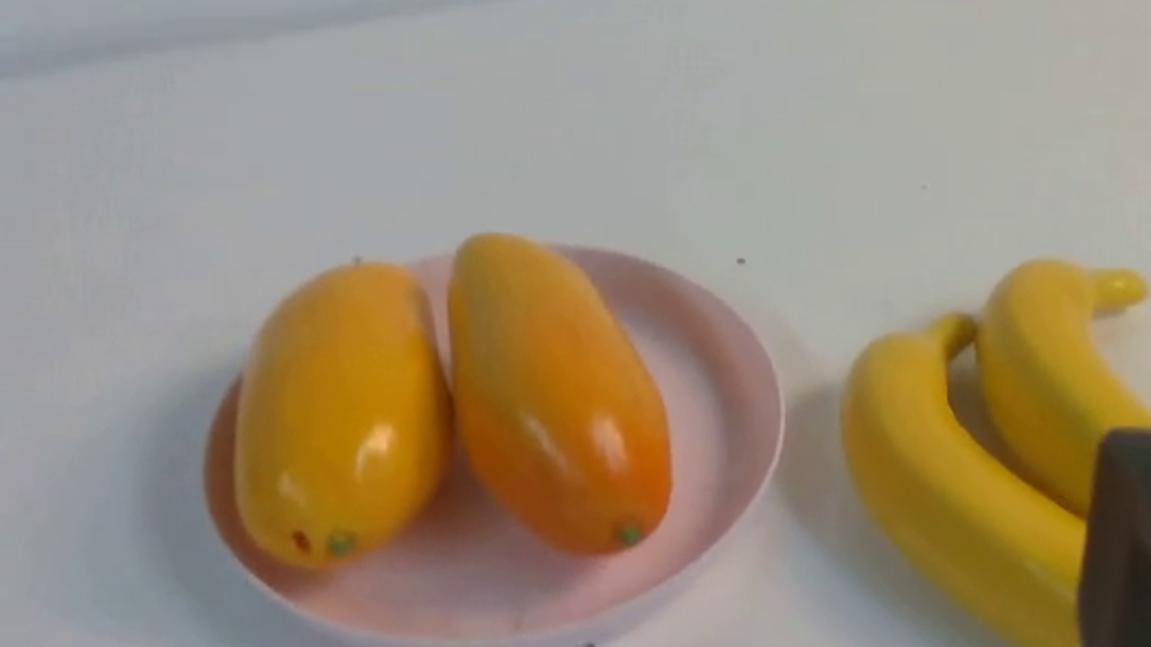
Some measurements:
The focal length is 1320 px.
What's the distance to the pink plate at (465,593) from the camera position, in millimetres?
391 millimetres.
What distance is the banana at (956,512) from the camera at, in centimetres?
37.1 centimetres.
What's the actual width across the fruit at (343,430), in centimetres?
6.0 centimetres.
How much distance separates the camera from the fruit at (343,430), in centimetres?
37.3 centimetres.
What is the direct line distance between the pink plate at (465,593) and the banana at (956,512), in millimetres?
145 millimetres.
